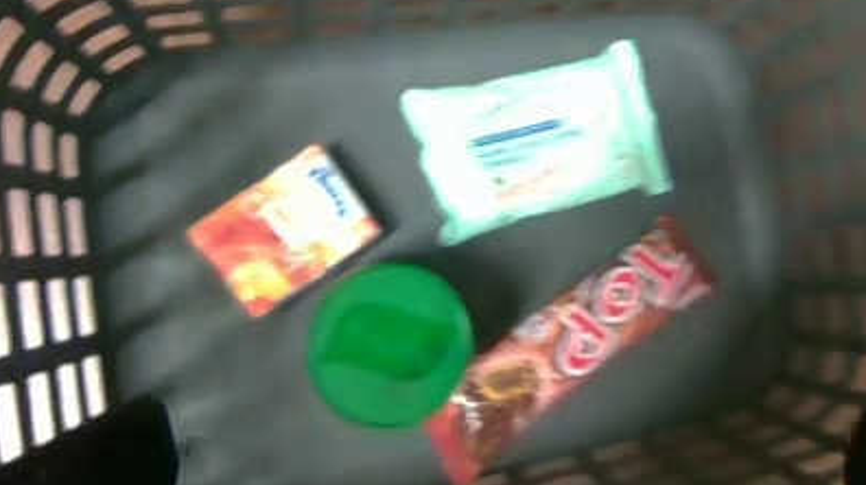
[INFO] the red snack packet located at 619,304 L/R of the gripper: right
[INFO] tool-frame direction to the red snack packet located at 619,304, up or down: down
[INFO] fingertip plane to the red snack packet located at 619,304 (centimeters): 24.1
